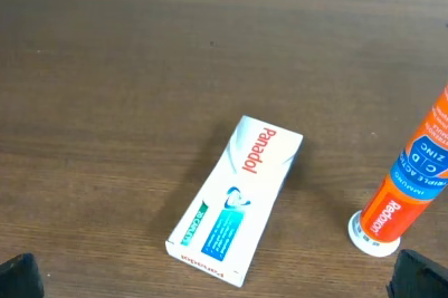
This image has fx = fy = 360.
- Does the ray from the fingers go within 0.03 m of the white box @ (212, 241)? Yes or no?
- No.
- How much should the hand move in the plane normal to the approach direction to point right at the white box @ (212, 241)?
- 0.004 m left / 0.076 m down.
